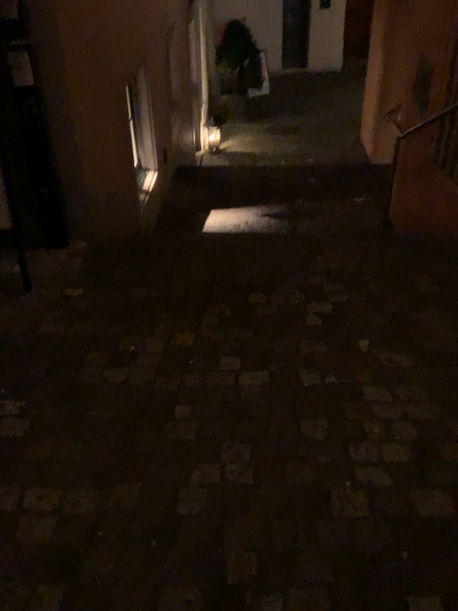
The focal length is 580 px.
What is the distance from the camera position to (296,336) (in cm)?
234

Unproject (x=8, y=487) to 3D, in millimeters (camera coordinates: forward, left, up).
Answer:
(1633, 612, -503)

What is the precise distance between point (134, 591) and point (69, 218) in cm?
217

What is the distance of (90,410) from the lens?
1.95 metres

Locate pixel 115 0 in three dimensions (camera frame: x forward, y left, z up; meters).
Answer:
(3.72, 0.73, 1.96)

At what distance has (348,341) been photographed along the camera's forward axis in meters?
2.29

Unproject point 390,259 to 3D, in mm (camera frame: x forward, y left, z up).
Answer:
(2983, -834, 240)

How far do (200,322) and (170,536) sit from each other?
1097 millimetres

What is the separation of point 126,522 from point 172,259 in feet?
5.68

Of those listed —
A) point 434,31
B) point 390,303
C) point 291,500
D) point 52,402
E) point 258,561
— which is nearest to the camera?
point 258,561

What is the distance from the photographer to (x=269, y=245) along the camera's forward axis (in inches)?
125

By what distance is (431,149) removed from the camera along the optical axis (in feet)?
12.8

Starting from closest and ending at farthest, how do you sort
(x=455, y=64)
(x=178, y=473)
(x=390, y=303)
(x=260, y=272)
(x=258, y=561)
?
(x=258, y=561), (x=178, y=473), (x=390, y=303), (x=260, y=272), (x=455, y=64)

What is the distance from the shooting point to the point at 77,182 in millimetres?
3034

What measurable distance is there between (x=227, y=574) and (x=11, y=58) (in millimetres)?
2233

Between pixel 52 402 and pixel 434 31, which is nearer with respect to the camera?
pixel 52 402

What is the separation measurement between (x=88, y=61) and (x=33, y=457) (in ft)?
7.00

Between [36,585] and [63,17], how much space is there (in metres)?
2.44

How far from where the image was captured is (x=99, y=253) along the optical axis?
3.16 metres

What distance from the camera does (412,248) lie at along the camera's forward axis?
10.3ft

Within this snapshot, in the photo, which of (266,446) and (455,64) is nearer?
(266,446)

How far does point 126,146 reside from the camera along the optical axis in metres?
3.80

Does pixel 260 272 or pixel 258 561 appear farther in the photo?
pixel 260 272
